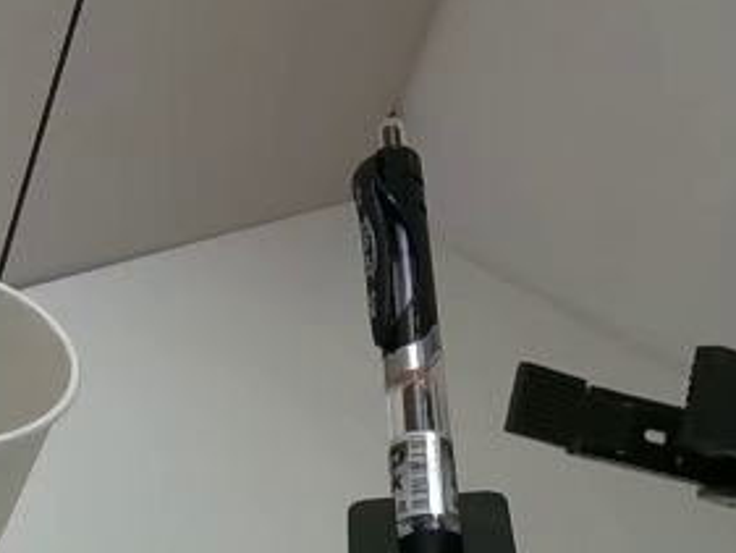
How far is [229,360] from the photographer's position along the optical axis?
0.55 meters

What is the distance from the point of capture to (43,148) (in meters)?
0.49

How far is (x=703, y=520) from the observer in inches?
23.37

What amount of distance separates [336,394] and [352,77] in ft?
0.88

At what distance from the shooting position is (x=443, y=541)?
0.16 metres

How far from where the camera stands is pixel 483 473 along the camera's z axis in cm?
54.7

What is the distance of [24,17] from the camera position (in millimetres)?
440

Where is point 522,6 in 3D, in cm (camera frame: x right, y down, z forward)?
(11.7, -20.4, 76.5)

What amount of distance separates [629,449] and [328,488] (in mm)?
240

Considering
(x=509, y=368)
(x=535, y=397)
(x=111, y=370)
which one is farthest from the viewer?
(x=509, y=368)

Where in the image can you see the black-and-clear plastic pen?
(399, 321)

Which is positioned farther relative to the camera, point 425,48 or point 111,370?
point 425,48

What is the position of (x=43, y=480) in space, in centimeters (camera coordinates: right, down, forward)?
(-12.5, 7.8, 40.8)

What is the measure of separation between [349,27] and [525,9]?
0.500 ft

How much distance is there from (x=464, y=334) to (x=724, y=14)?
28.7 centimetres

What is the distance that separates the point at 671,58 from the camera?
723 millimetres

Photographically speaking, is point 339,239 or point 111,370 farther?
point 339,239

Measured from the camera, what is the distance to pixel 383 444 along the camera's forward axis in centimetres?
53.4
